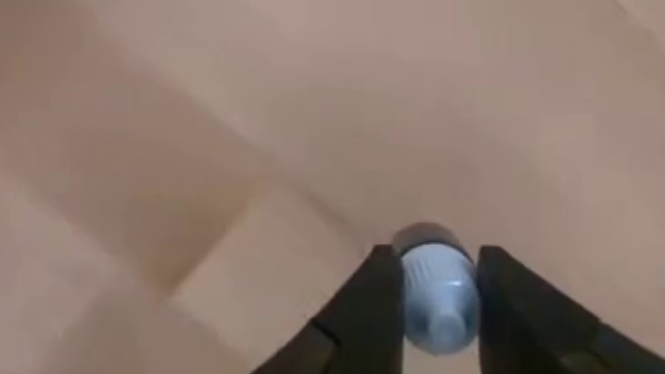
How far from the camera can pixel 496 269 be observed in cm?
9.0

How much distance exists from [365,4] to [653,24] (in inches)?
3.14

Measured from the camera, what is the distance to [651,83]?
0.156 metres

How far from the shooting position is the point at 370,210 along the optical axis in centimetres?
16.4

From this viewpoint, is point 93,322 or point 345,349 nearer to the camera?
point 345,349

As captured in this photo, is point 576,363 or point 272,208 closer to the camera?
point 576,363

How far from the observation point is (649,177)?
160mm

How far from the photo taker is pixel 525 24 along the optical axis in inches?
6.10

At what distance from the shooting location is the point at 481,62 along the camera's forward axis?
0.157 m

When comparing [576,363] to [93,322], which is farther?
[93,322]

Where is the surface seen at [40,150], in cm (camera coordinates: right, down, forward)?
(-7.7, -1.0, 16.5)

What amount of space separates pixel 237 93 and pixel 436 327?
91mm

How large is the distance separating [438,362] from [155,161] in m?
0.097

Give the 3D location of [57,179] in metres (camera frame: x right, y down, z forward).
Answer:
(-0.073, -0.002, 0.166)

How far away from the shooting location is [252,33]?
0.158 metres

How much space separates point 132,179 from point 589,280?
0.431 feet

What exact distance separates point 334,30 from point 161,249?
0.076 m

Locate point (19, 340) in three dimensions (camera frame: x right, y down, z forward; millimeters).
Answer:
(-86, 42, 173)

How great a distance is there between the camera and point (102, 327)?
172mm

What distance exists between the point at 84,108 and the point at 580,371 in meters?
0.143

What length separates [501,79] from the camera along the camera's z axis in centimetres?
15.7
